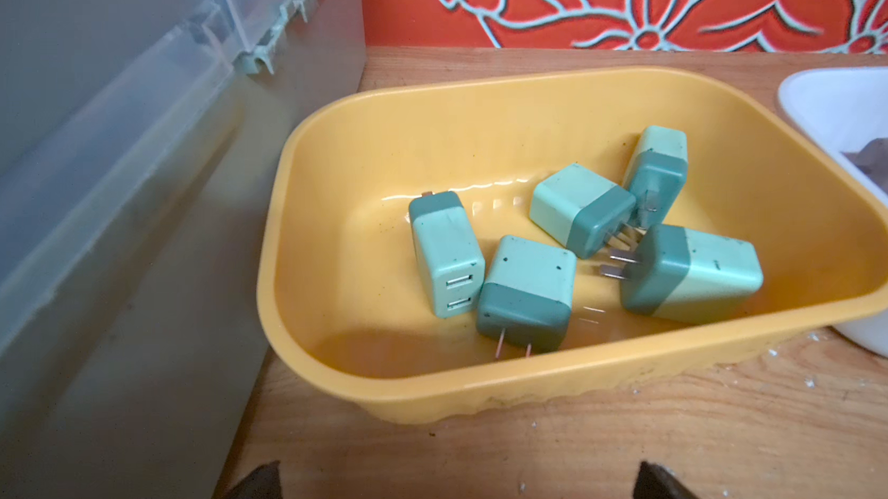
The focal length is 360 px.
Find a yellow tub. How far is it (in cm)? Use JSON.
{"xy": [475, 139], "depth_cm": 22.3}
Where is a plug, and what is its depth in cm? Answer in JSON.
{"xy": [450, 261], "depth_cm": 15.9}
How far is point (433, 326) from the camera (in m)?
0.185
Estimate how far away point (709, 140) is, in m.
0.213
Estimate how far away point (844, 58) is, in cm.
37.6
